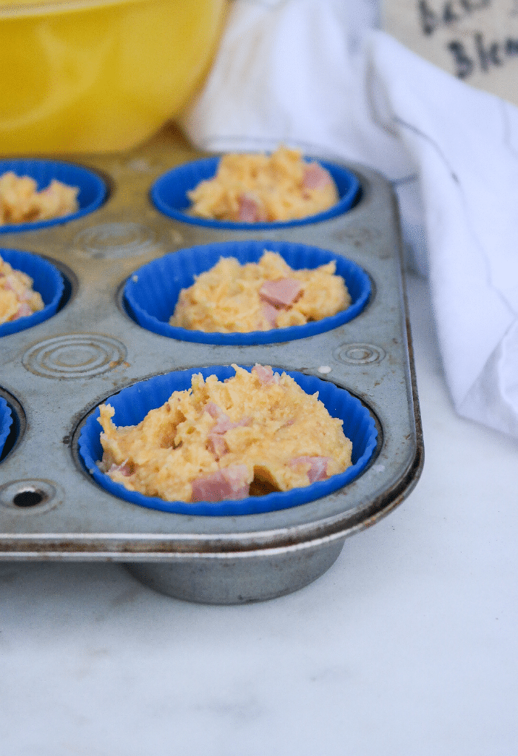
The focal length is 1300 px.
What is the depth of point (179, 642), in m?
0.277
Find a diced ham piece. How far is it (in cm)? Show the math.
Location: (221, 484)
Edges: (192, 492), (247, 477)
Size in the image = sqrt((247 - 192)^2 + (492 - 477)^2) = 57 px
Actual size ≈ 1.3 cm
Distance from the camera = focal length * actual size / size in the image = 1300 * 1.3 / 57 = 29.6 cm
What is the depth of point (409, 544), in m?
0.302
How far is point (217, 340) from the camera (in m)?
0.343
